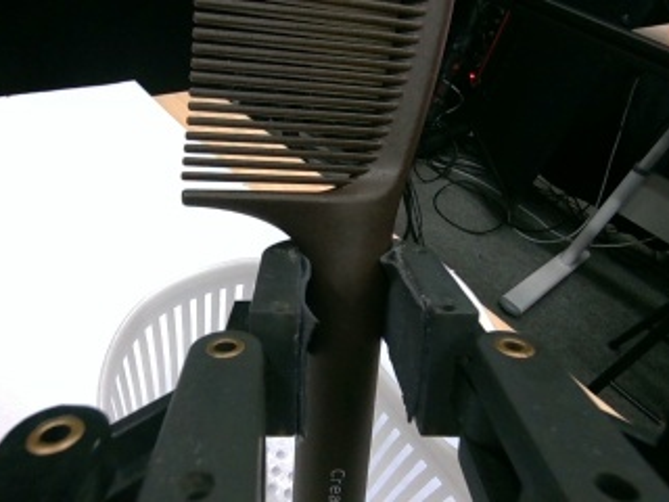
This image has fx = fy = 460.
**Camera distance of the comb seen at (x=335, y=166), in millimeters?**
82 millimeters.

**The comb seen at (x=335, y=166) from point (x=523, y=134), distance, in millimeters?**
~1582 millimeters

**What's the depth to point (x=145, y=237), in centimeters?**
31 centimeters.

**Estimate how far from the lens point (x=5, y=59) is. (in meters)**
About 0.60 meters from the camera.

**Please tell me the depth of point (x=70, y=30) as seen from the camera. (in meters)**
About 0.66 meters from the camera.

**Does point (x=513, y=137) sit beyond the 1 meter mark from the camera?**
Yes.

